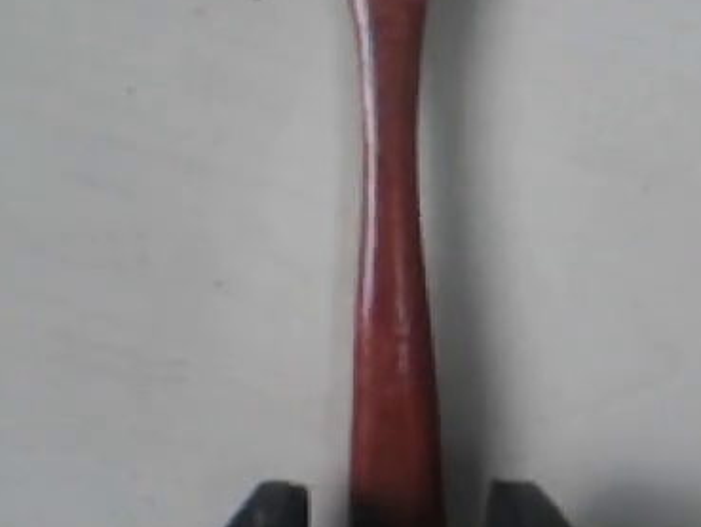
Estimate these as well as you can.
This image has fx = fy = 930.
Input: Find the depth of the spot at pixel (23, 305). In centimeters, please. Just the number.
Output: 13.2
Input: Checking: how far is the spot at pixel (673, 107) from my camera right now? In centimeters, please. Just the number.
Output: 14.2
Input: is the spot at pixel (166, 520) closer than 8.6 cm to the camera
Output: nope
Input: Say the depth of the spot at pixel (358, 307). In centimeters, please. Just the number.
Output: 12.8
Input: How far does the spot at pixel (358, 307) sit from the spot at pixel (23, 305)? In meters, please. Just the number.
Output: 0.046
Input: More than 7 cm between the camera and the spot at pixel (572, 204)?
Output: yep
